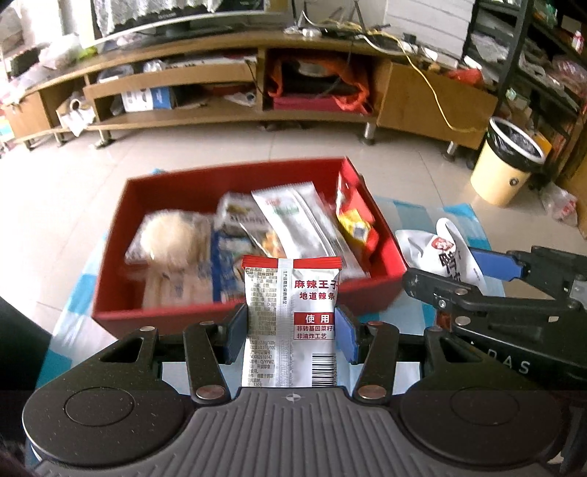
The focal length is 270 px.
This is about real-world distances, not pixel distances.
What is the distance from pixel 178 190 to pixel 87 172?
890 mm

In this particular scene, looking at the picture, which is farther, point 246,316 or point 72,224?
point 72,224

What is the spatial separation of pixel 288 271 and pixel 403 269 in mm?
125

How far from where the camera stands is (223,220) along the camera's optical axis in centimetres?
30.4

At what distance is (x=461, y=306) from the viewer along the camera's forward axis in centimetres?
11.1

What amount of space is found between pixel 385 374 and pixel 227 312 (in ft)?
0.509

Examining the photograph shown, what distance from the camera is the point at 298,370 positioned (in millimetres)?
137

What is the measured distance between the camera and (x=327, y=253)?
24.3cm

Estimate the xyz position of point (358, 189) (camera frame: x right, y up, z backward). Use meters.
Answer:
(0.076, 0.068, -0.306)

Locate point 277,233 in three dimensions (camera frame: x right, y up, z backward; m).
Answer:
(-0.015, 0.014, -0.264)

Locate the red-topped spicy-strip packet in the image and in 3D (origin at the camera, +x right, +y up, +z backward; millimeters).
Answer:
(292, 319), at (0, -40, -148)

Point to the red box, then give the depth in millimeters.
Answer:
(189,313), 195 millimeters

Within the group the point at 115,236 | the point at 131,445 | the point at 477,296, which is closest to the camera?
the point at 131,445

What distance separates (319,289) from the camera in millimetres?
156

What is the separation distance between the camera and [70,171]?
84.8 centimetres

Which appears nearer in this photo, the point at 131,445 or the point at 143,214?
the point at 131,445

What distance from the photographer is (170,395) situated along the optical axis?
5.6 cm

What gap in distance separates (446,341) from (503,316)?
0.037m

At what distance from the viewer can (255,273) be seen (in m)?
0.161
